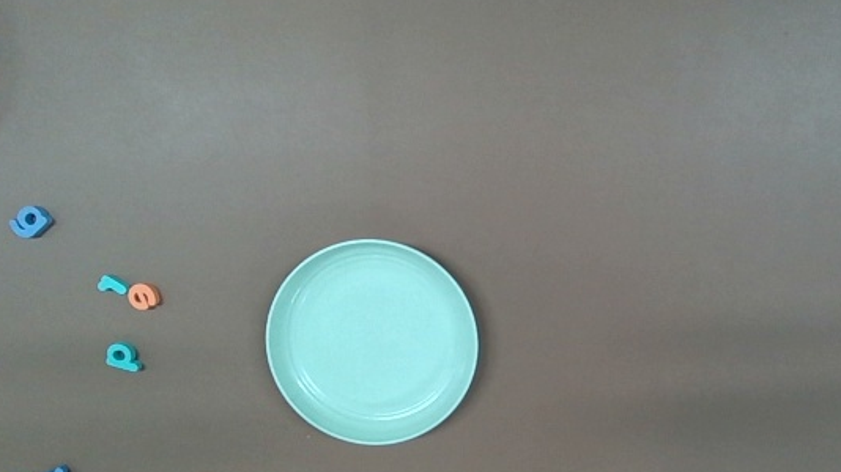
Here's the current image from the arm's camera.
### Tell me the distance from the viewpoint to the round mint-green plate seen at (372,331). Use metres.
0.588

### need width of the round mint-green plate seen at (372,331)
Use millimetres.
198

